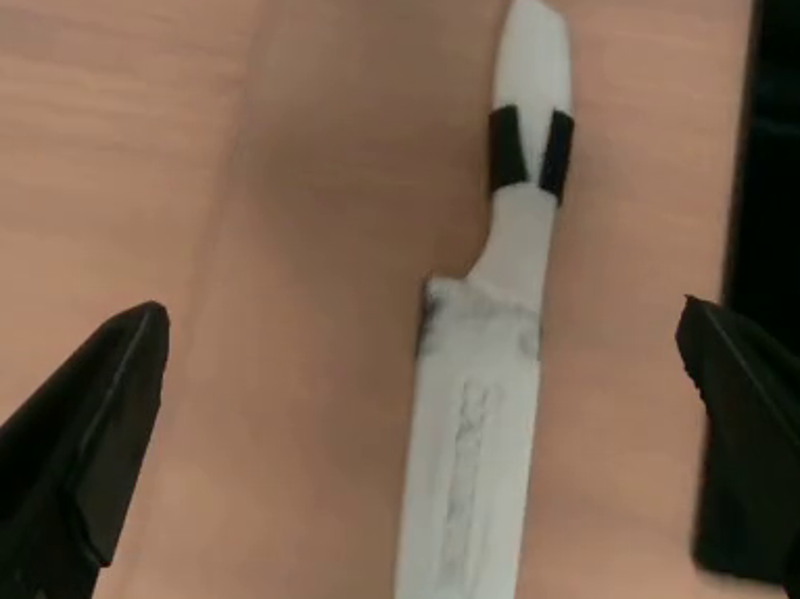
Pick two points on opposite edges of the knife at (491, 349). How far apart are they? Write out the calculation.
Physical size ≈ 4.5 cm
Edges: (418, 340), (540, 355)
Apparent size = √((540 − 418)² + (355 − 340)²) = 123 px
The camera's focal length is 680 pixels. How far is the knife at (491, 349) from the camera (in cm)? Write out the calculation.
Depth = focal length × physical size ÷ apparent size = 680 × 4.5 ÷ 123 = 24.9 cm
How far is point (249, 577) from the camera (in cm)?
24.9
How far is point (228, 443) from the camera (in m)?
0.258
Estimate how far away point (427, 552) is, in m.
0.242
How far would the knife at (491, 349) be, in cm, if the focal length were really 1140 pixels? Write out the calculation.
Depth = focal length × physical size ÷ apparent size = 1140 × 4.5 ÷ 123 = 41.7 cm
